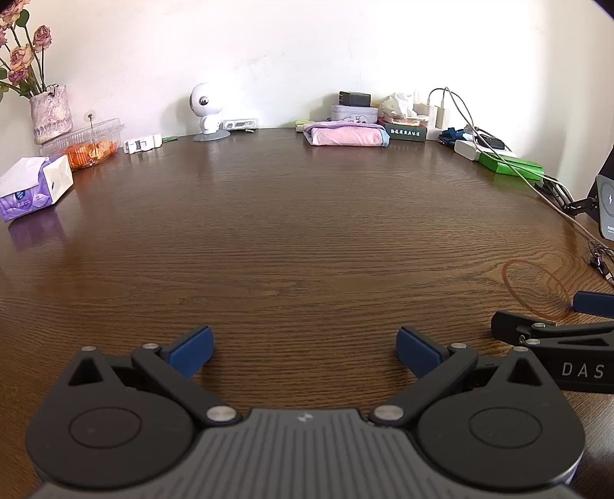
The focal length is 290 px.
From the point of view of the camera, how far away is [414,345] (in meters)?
0.119

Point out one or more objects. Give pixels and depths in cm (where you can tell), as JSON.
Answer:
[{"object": "wooden table", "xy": [292, 230], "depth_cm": 25.9}, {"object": "purple tissue pack", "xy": [33, 188]}, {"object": "clear plastic clamshell", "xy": [90, 144]}, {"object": "mottled vase", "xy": [51, 113]}]

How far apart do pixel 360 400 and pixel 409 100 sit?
66.4 cm

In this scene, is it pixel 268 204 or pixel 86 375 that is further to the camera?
pixel 268 204

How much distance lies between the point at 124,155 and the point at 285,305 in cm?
60.8

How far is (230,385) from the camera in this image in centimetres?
13.6

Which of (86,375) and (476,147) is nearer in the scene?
(86,375)

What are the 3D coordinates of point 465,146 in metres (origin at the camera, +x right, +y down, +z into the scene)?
(0.331, -0.239, 0.504)

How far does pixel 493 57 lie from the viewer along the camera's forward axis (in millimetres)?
522

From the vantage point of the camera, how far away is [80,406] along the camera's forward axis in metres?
0.048

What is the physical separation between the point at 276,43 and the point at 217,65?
0.153 m

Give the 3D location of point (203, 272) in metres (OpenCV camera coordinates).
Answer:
(-0.080, 0.009, 0.210)

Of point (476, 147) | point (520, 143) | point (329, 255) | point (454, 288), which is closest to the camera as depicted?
point (454, 288)

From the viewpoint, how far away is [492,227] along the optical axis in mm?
274

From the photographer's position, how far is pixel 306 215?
0.921 feet

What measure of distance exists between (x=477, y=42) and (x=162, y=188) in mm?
837

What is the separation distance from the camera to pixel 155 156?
1.613 ft

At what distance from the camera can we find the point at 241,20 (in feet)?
1.626
